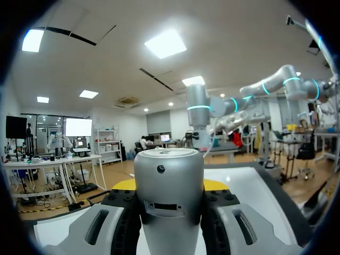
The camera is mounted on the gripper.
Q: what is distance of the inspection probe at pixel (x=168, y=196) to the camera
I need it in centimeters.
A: 6 cm
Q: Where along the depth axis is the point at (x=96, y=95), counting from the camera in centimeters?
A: 316 cm
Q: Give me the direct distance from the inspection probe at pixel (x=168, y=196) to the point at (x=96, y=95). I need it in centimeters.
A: 427 cm
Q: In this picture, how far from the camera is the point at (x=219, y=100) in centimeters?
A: 50 cm
